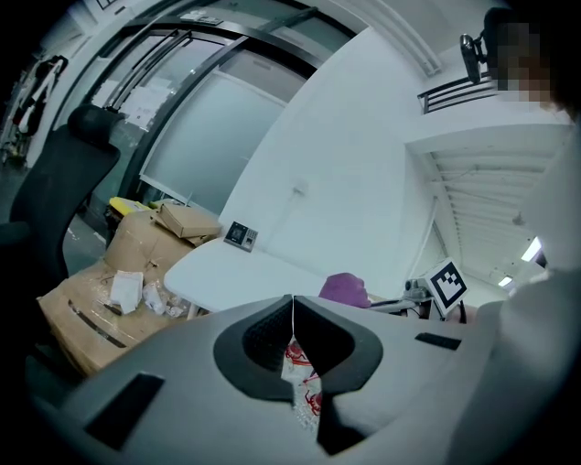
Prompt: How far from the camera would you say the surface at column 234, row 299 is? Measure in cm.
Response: It's roughly 31 centimetres from the lens.

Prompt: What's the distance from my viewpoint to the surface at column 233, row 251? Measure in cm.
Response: 62 centimetres, roughly.

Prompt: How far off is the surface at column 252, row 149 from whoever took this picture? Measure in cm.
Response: 105 centimetres from the camera.

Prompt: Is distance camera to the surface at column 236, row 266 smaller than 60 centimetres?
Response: yes

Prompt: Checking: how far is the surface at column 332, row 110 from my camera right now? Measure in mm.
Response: Approximately 836 millimetres.

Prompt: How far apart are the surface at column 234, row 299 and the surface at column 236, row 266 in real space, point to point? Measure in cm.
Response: ~20 centimetres

